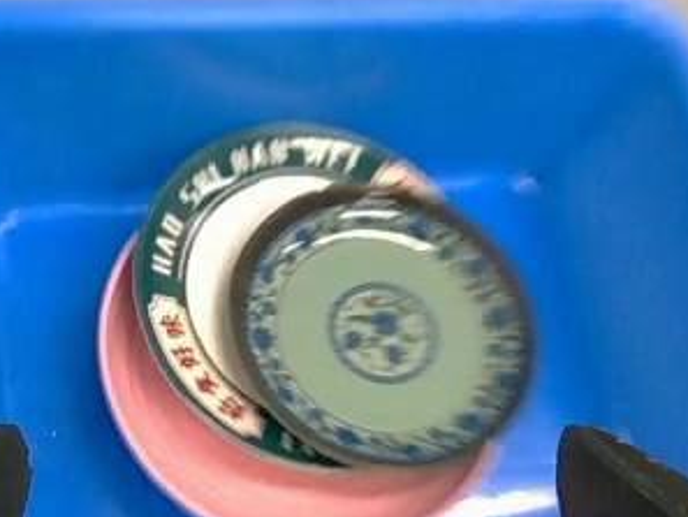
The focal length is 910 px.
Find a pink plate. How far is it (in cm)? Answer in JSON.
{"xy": [274, 506], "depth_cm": 40.1}
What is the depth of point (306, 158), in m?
0.47
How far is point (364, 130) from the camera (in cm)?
48.4
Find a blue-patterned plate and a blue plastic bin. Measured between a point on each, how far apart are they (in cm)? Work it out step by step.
Blue-patterned plate: pixel (383, 316), depth ≈ 45.5 cm
Blue plastic bin: pixel (22, 124), depth ≈ 41.6 cm
Difference in the image plane ≈ 19.0 cm
Depth difference = 45.5 - 41.6 = 3.9 cm
Distance = √(difference in the image plane² + depth difference²) = √(19.0² + 3.9²) = 19.4 cm
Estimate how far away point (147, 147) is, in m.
0.45
